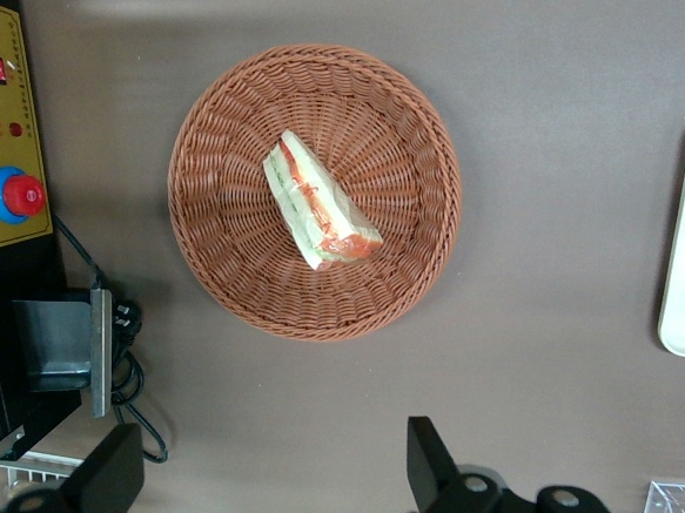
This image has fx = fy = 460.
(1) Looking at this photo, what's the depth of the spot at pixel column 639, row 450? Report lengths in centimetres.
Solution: Close to 54.0 cm.
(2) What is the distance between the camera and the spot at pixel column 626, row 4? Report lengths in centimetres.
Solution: 43.4 cm.
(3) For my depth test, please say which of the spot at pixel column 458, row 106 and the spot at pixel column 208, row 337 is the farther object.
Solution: The spot at pixel column 208, row 337 lies farther out.
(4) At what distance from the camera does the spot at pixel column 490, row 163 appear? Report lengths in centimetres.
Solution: 47.9 cm, roughly.
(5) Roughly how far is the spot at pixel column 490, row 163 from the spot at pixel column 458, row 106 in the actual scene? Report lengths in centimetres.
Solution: I'd say 6.8 cm.
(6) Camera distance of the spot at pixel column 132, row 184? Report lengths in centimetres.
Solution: It's roughly 52.0 cm from the lens.
